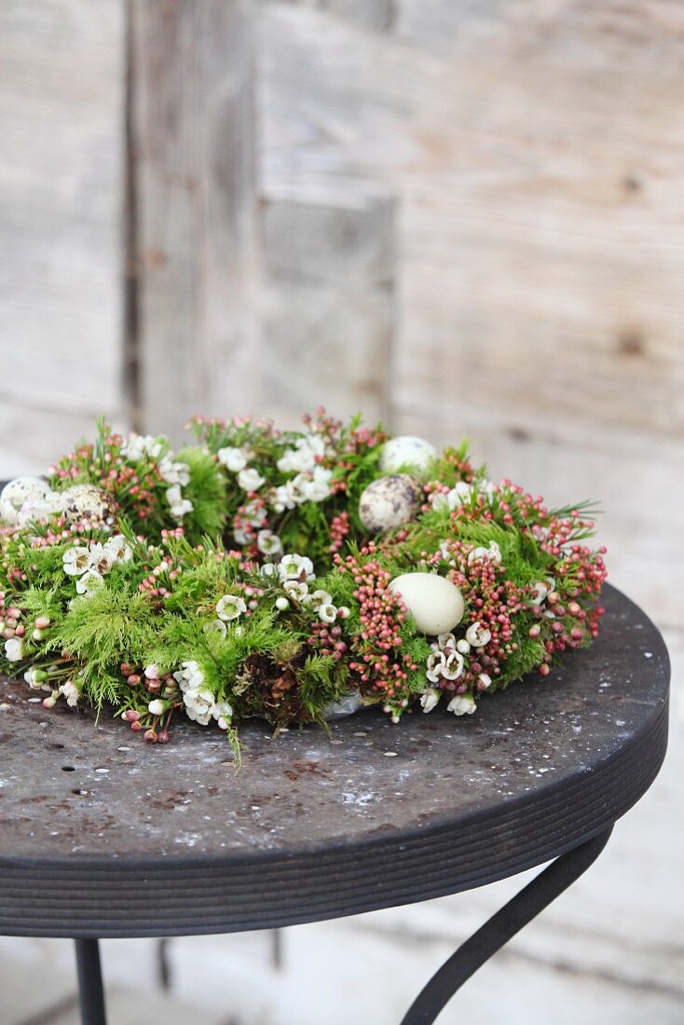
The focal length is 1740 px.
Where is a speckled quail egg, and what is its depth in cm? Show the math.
Location: (389, 502)
Edges: (361, 522), (418, 482)
Span in the image = √((418 - 361)² + (522 - 482)²) = 70 px
True span ≈ 3.3 cm
Distance = focal length · true span / span in the image = 1740 · 3.3 / 70 = 82.0 cm
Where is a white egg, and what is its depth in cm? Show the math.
Location: (430, 601)
Edges: (398, 576), (458, 623)
Span in the image = √((458 - 398)² + (623 - 576)²) = 76 px
True span ≈ 3.2 cm
Distance = focal length · true span / span in the image = 1740 · 3.2 / 76 = 73.3 cm
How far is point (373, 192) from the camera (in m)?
1.227
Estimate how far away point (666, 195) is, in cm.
112.0
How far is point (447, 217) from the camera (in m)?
1.205
